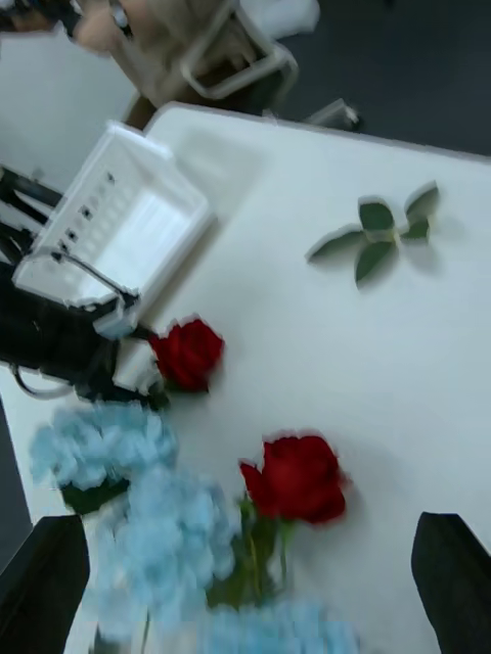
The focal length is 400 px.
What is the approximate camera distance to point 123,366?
628 millimetres

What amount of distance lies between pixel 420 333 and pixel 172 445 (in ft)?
0.996

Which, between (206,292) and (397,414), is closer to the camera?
(397,414)

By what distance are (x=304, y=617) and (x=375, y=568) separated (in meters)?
0.067

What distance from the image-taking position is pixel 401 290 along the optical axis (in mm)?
384

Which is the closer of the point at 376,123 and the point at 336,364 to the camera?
the point at 336,364

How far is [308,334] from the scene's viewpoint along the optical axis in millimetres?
434

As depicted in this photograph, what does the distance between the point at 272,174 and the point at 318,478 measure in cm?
42.2

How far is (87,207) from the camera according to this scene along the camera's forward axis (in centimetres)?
73.2

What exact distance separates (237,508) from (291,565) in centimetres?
7.8

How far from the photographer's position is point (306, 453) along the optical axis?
0.331 m

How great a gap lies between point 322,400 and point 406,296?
127 millimetres

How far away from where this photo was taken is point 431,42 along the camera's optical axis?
1433 millimetres

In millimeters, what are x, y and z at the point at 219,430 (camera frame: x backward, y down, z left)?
(-463, 118, 24)

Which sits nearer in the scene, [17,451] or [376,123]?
[17,451]

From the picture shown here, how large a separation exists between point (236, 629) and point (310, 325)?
0.279 meters

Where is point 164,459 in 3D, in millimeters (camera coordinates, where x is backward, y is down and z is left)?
(-463, 151, 88)

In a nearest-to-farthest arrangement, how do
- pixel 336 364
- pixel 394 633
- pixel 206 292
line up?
pixel 394 633, pixel 336 364, pixel 206 292

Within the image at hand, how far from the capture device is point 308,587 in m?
0.341

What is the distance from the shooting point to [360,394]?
0.374 meters

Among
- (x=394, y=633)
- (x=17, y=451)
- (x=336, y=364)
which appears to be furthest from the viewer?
(x=17, y=451)

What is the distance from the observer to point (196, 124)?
76.2cm

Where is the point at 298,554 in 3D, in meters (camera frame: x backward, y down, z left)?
(-0.356, 0.202, -0.052)
